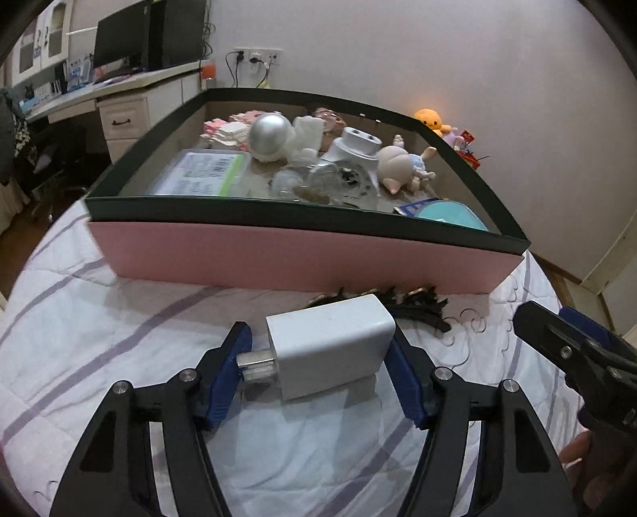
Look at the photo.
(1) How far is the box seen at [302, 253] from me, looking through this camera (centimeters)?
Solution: 12 cm
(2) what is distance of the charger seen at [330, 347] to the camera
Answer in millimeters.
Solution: 87 mm
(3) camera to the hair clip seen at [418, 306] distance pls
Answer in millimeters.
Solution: 140 mm
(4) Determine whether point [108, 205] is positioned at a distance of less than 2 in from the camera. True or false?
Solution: false
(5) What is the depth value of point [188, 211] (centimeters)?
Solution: 9 cm
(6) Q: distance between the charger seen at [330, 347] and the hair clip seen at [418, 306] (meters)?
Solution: 0.08 m
